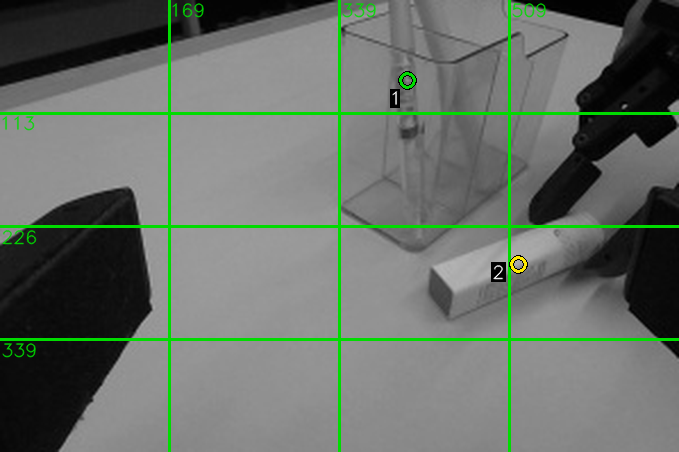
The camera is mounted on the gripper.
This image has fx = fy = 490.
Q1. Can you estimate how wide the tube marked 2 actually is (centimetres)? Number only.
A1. 2.5

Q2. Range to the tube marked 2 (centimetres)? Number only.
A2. 22.7

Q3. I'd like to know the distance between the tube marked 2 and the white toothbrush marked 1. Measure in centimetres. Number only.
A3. 9.7

